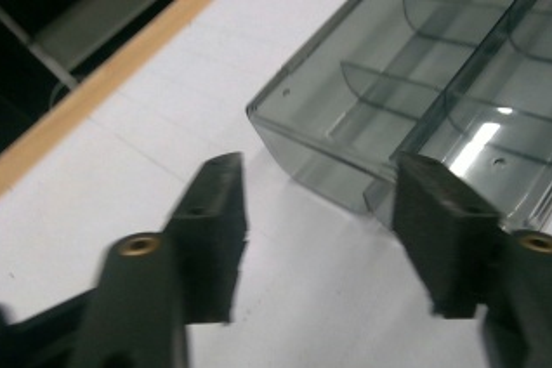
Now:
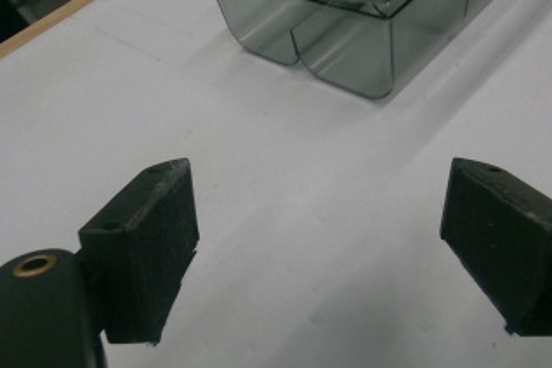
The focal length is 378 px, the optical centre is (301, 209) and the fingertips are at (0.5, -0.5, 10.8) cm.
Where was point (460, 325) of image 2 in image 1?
out of view
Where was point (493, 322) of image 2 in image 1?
out of view
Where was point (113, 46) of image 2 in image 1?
[139, 163]
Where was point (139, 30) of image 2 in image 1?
[165, 140]
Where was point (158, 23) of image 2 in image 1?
[186, 130]
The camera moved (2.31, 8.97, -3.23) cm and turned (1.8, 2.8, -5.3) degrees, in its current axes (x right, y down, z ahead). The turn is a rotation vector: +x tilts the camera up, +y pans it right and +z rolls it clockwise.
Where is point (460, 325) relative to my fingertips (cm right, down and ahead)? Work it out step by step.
In image 1: out of view, so can't triangulate
Depth by eye ≈ 11.9 cm
Right of the camera = (x − centre x) × depth ÷ focal length = (460 − 301) × 11.9 ÷ 378 = 5.0 cm
Down from the camera = (y − centre y) × depth ÷ focal length = (325 − 209) × 11.9 ÷ 378 = 3.7 cm
From the fingertips = (right, down, depth) − fingertips = (5.0, 3.7, 11.9) − (0.5, -0.5, 10.8) = (4.5, 4.2, 1.1) cm
Is that point where the fingertips would close? no
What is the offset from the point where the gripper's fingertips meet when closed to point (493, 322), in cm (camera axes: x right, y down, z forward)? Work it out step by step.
In image 1: out of view, so can't triangulate
Depth by eye ≈ 11.8 cm
Right of the camera = (x − centre x) × depth ÷ focal length = (493 − 301) × 11.8 ÷ 378 = 6.0 cm
Down from the camera = (y − centre y) × depth ÷ focal length = (322 − 209) × 11.8 ÷ 378 = 3.5 cm
From the fingertips = (right, down, depth) − fingertips = (6.0, 3.5, 11.8) − (0.5, -0.5, 10.8) = (5.5, 4.0, 1.0) cm
Is that point where the fingertips would close? no
